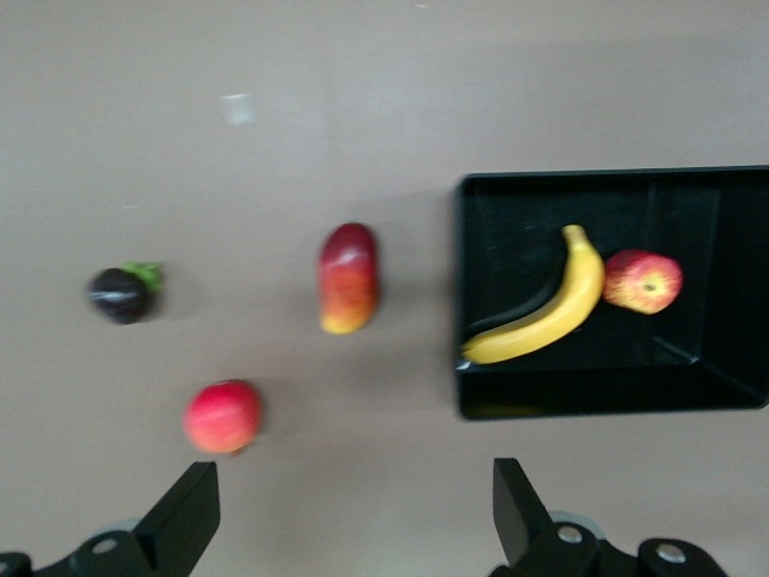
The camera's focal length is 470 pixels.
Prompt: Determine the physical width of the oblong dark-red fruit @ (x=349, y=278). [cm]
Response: 6.3 cm

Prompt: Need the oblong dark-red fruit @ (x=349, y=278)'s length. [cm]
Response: 11.5 cm

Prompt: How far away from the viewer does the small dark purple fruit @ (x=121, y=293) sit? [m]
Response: 0.478 m

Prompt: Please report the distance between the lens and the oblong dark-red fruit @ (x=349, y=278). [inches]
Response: 18.6 in

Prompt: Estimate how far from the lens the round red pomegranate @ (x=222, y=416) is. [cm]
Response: 50.2 cm

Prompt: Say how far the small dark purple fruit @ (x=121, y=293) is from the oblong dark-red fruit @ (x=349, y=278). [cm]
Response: 23.6 cm

